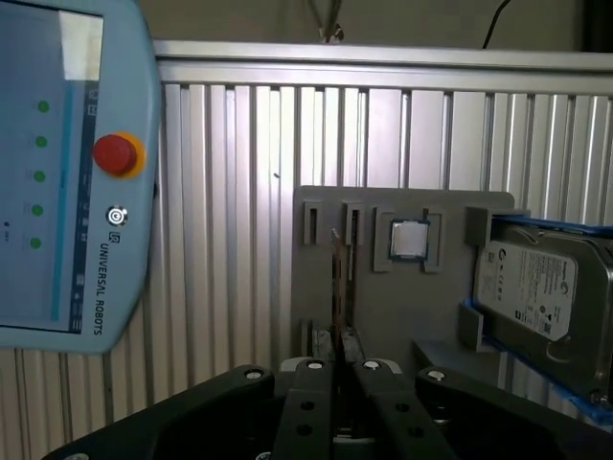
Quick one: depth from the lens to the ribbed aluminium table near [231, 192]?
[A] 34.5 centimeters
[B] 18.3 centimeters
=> [A] 34.5 centimeters
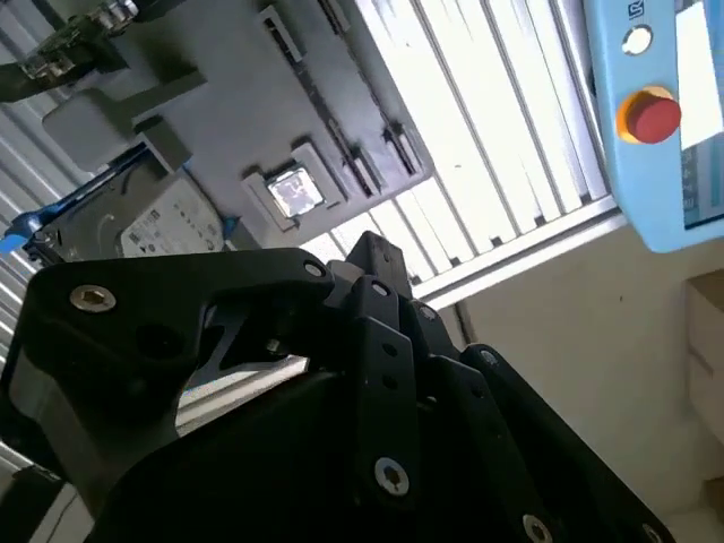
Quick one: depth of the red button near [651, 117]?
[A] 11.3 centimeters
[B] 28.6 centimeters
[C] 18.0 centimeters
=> [B] 28.6 centimeters
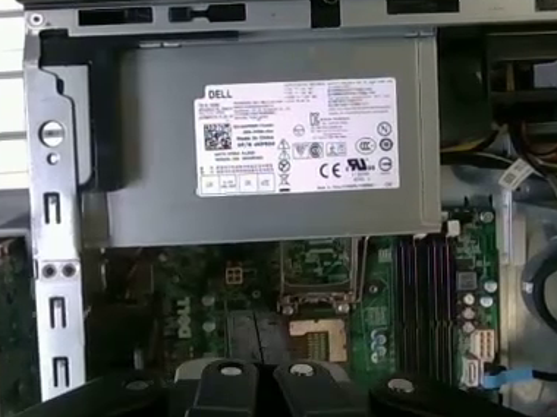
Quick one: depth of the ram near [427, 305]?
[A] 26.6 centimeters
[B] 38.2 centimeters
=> [B] 38.2 centimeters
